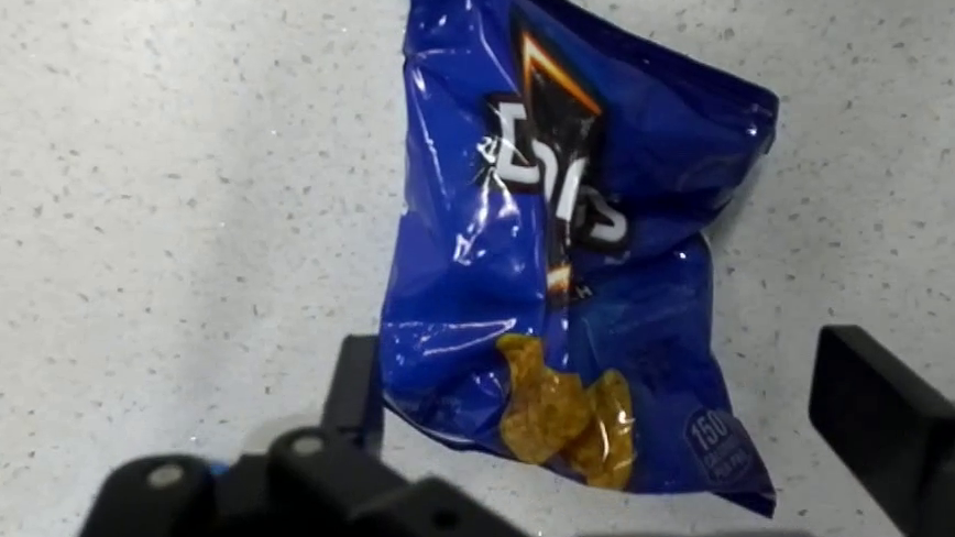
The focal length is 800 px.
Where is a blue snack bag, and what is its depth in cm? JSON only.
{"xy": [589, 141], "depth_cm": 17.7}
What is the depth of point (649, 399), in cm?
20.8
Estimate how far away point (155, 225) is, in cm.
25.3
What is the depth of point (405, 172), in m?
0.232
